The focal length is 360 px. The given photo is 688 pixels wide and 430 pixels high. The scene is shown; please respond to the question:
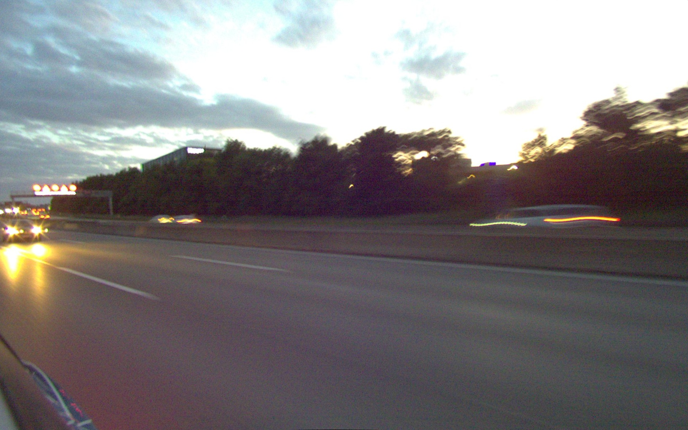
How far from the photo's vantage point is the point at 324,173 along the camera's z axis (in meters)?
49.8

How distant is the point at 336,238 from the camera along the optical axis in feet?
45.8

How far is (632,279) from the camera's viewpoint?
24.8 feet

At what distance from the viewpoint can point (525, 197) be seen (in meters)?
35.8

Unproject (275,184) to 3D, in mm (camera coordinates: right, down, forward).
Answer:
(-10352, -4739, 58717)

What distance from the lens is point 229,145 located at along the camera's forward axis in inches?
2698

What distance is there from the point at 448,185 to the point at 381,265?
3709 centimetres

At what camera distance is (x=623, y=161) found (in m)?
28.4

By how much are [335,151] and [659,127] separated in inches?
1364

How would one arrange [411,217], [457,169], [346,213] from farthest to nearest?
[346,213] → [457,169] → [411,217]

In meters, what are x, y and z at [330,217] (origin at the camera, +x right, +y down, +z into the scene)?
(-1.09, 0.47, 49.65)

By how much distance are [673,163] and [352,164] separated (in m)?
30.1

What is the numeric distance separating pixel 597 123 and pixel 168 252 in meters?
35.7

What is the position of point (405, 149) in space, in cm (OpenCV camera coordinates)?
(799, -751, 4302)

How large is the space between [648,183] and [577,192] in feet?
16.9

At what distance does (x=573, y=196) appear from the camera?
31452mm

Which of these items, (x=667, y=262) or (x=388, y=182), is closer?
(x=667, y=262)

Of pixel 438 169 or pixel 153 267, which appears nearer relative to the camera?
pixel 153 267

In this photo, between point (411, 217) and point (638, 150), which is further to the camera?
point (411, 217)

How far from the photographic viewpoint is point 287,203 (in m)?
53.8

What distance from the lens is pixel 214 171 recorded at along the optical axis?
6649cm

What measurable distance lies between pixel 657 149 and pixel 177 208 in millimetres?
79141

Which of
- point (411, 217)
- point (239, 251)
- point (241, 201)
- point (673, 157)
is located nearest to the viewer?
point (239, 251)
